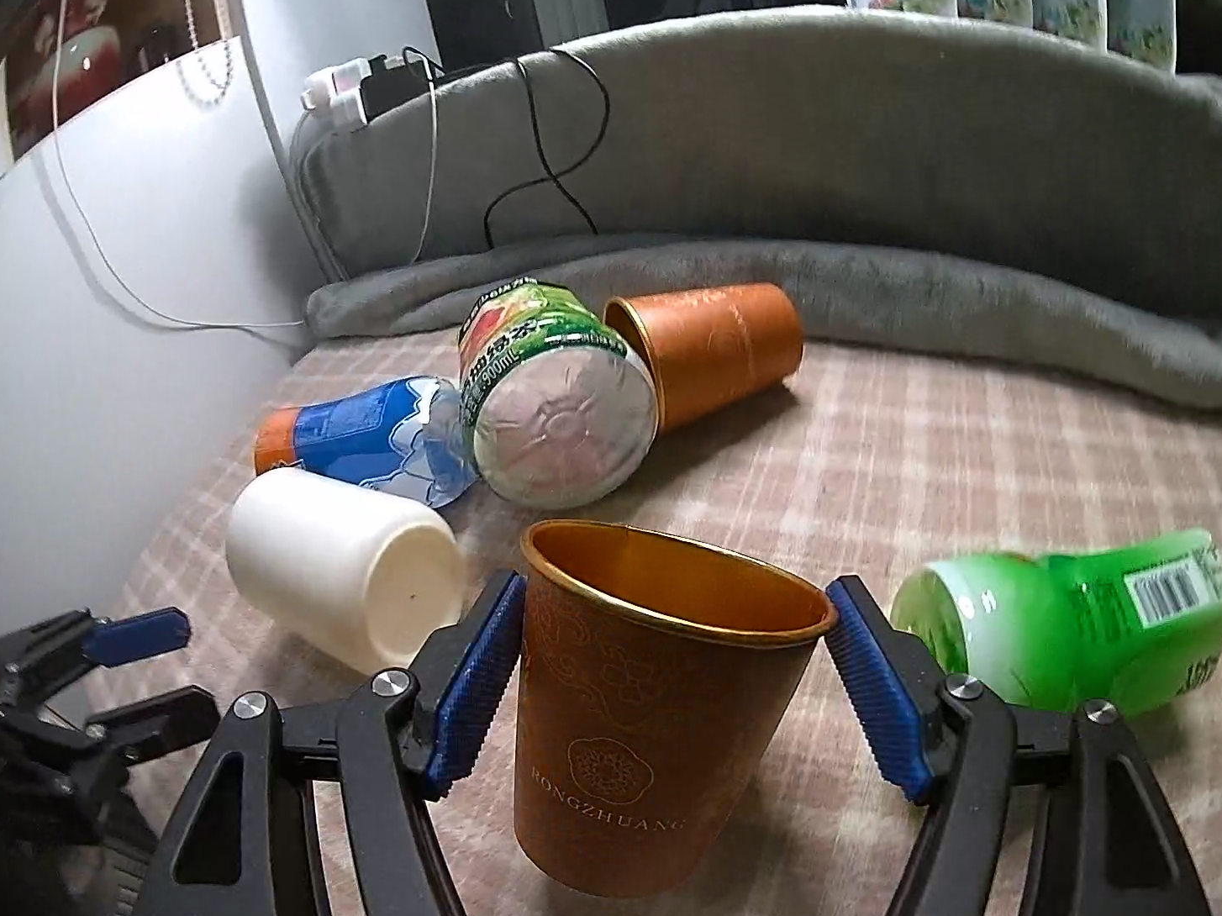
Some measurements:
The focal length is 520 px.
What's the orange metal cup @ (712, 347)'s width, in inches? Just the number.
2.1
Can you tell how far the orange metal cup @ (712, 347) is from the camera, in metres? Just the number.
0.218
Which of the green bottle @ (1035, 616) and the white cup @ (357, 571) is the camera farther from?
white cup
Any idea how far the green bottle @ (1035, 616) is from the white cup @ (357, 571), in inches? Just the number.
7.4
